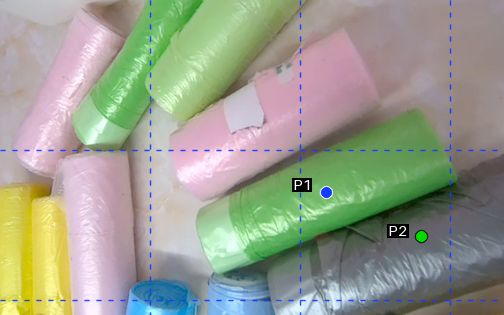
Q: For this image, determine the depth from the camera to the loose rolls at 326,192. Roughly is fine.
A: About 0.21 meters.
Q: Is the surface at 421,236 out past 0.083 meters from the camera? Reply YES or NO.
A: YES.
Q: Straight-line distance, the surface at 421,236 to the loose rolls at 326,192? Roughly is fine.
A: About 0.05 meters.
